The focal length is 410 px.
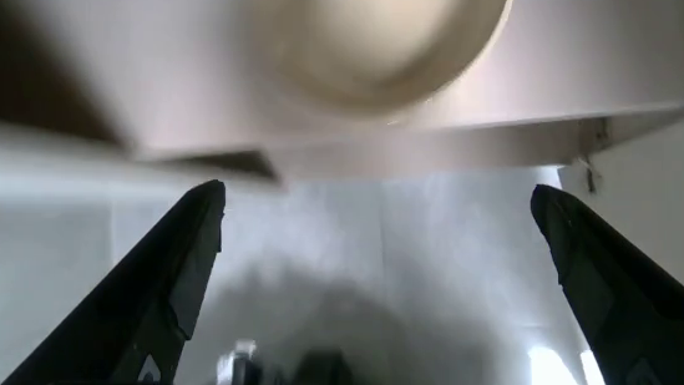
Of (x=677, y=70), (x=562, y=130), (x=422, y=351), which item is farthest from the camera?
(x=422, y=351)

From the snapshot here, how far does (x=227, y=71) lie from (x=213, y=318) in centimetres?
60.0

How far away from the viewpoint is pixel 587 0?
0.814 ft

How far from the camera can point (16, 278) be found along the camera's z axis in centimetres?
65.5

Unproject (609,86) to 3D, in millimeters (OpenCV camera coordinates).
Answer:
(161, -64, 242)

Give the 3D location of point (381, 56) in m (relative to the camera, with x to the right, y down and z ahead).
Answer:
(0.027, -0.091, 0.277)

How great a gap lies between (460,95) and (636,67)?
0.333ft

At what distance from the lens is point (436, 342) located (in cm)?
67.7

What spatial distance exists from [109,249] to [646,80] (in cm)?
88.9

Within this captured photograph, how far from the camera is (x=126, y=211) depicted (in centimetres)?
82.2

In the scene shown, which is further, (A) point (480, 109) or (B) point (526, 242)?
(B) point (526, 242)

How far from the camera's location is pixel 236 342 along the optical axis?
76.7cm

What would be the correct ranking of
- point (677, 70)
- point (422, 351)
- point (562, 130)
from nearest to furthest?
point (677, 70)
point (562, 130)
point (422, 351)

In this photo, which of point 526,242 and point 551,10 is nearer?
point 551,10

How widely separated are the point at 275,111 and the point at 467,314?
0.521 m

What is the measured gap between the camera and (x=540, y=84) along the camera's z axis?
0.828 ft

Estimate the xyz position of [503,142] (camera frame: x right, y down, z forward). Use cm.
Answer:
(20.0, -6.2, 50.2)

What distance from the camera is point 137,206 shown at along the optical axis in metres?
0.818

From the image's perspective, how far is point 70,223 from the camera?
74.7 cm

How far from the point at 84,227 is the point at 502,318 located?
769 millimetres

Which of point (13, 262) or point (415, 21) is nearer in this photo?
point (415, 21)

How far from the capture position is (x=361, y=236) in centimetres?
71.0

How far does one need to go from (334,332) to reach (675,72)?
616 millimetres
